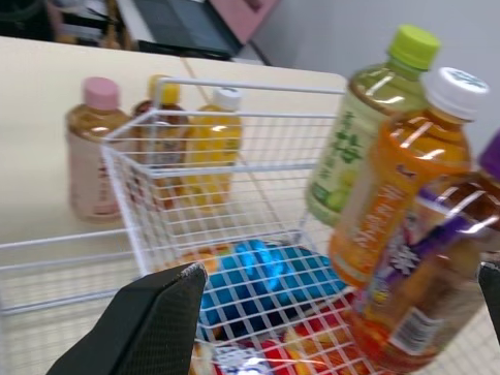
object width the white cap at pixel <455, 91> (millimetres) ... 31
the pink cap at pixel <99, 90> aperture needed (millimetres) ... 31
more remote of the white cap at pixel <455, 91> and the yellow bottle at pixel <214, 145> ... yellow bottle
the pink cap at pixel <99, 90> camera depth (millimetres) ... 373
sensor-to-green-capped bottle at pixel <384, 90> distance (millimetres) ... 286
